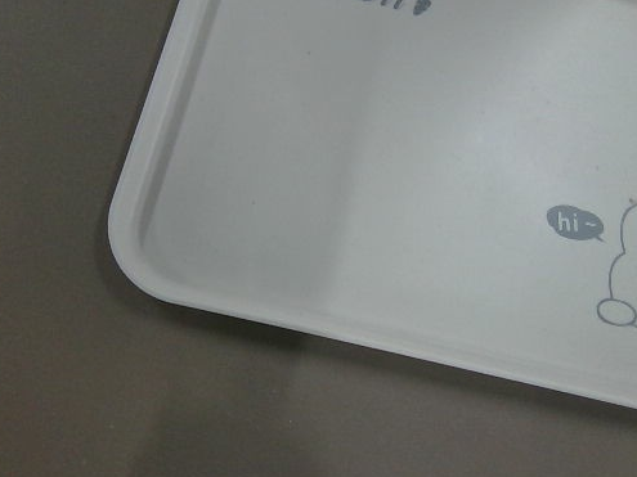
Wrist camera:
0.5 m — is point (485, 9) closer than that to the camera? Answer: yes
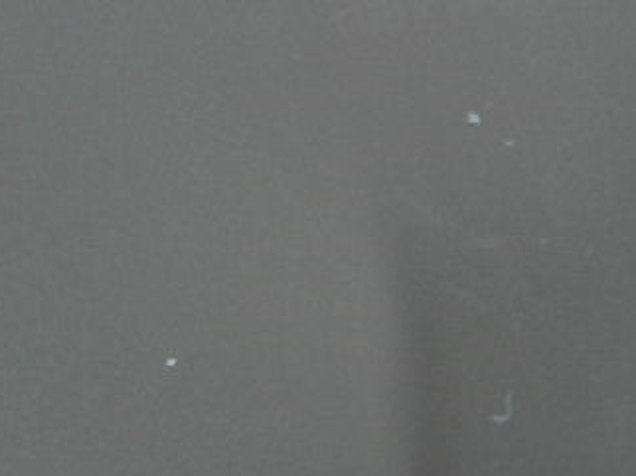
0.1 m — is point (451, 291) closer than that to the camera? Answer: no
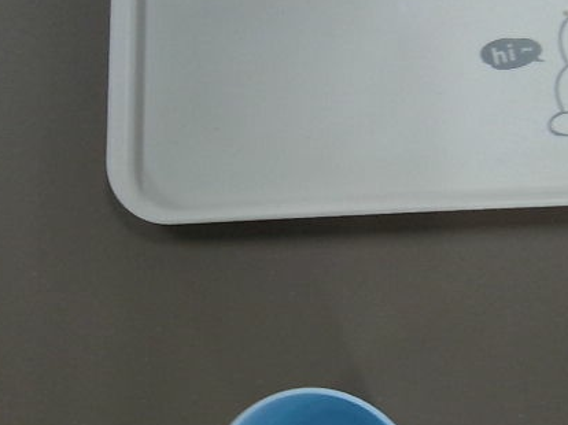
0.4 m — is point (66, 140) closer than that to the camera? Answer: yes
